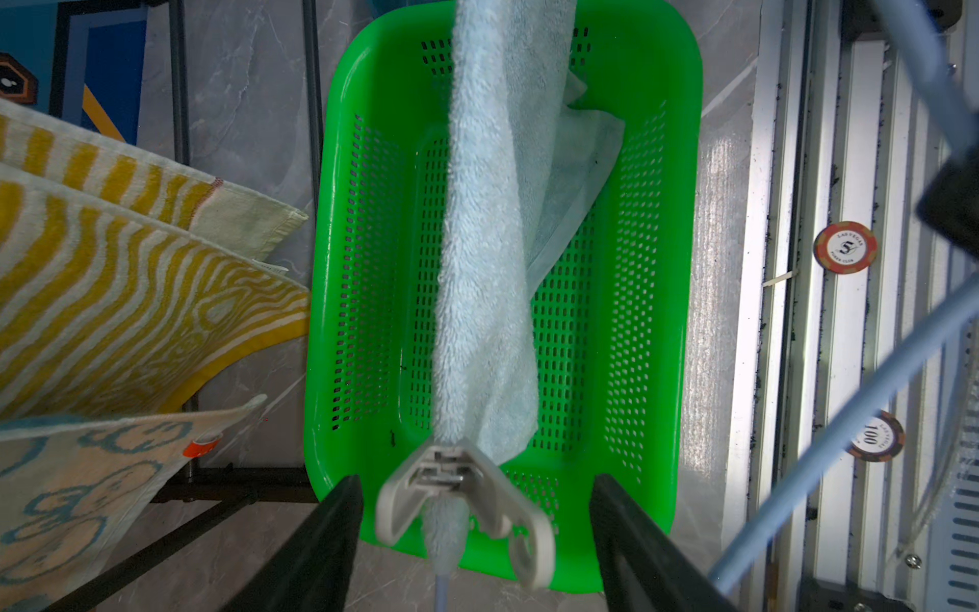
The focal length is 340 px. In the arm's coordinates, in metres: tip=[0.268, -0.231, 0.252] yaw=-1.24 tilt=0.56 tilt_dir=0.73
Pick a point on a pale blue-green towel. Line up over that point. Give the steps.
Pale blue-green towel: at (488, 266)
Going straight down, the gripper lands at: (539, 368)
Gap right in the picture ≈ -0.002 m
Gap up in the picture ≈ 0.063 m
Picture right, in the arm's axes = (cos(yaw), sin(yaw)) = (cos(-1.24), sin(-1.24)) = (0.325, -0.946)
Picture up, in the arm's axes = (-sin(yaw), cos(yaw)) = (0.946, 0.325)
Move = gap right × picture right + gap up × picture up = -0.002 × (0.325, -0.946) + 0.063 × (0.946, 0.325) = (0.059, 0.022) m
Target = tip + move = (0.268, -0.231) + (0.059, 0.022) = (0.327, -0.209) m
Distance to move = √(0.059² + 0.022²) = 0.063 m
Lined up already (within 0.02 m)? 0.063 ≥ 0.02, so no
